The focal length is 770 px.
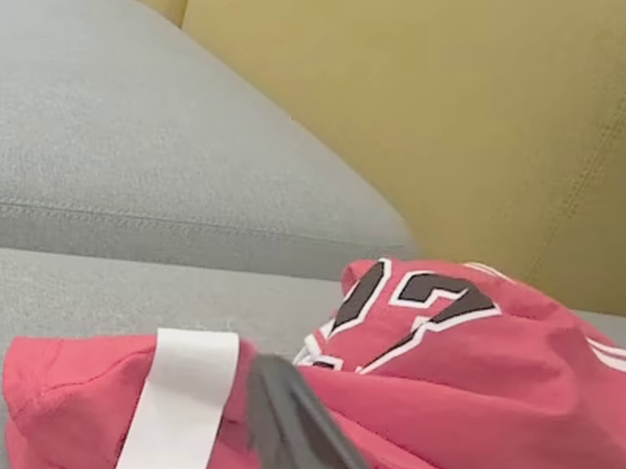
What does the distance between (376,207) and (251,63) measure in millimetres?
573

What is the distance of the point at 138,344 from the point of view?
23.6 centimetres

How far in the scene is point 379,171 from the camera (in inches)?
37.00

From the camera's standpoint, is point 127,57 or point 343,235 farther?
point 127,57

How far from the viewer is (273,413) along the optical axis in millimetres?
95

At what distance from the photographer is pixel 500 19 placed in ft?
2.710

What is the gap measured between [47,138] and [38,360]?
0.441m

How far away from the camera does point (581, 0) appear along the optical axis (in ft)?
2.468

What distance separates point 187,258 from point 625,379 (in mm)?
348

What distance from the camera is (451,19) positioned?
889mm

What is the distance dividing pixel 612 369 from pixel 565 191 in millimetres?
368

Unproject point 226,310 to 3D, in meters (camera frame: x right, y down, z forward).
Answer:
(-0.046, 0.041, 0.419)

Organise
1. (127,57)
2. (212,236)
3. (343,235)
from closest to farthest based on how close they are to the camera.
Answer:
(212,236)
(343,235)
(127,57)

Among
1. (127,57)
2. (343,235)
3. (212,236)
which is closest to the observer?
(212,236)

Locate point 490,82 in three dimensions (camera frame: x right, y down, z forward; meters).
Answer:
(0.160, -0.142, 0.817)

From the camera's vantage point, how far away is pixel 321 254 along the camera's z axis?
27.78 inches

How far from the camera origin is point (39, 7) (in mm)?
1130

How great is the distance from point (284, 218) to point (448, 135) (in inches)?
9.28

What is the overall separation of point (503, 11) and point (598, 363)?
1.681 ft

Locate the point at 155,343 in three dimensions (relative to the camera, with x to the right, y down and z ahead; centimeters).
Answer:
(-4.8, 3.4, 23.5)

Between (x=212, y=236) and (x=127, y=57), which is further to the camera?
(x=127, y=57)

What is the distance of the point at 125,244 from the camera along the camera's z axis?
24.03 inches
